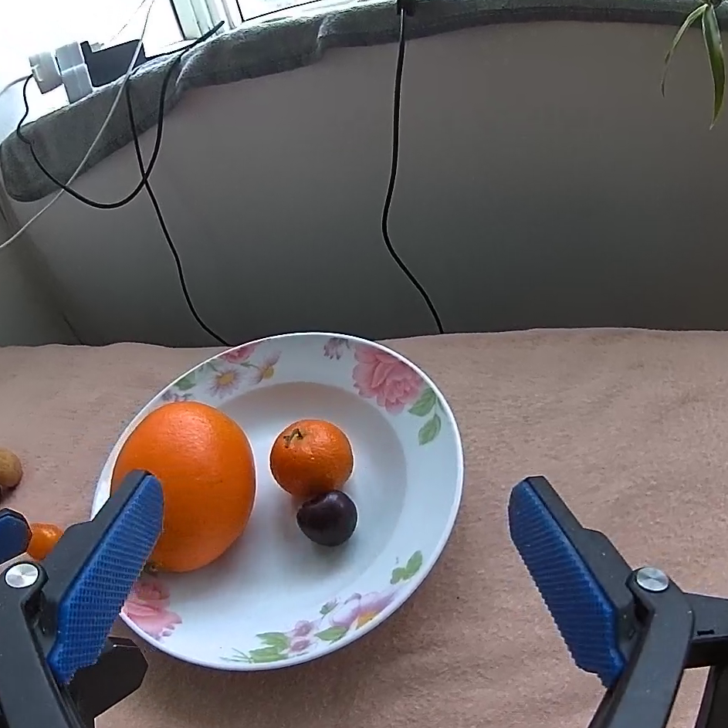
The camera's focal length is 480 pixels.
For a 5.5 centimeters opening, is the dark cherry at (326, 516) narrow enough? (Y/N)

Y

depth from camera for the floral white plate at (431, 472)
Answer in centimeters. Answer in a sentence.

The camera is separated from the floral white plate at (431, 472) by 18.8 centimeters.

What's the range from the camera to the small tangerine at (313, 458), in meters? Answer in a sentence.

From the lens, the small tangerine at (313, 458) is about 0.199 meters away.

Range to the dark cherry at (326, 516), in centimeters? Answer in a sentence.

The distance from the camera to the dark cherry at (326, 516) is 18.7 centimeters.

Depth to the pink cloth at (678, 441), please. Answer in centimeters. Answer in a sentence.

The estimated depth of the pink cloth at (678, 441) from the camera is 18.4 centimeters.

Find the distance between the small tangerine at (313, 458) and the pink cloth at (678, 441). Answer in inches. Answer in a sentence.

As the crow flies, the small tangerine at (313, 458) to the pink cloth at (678, 441) is 7.0 inches.

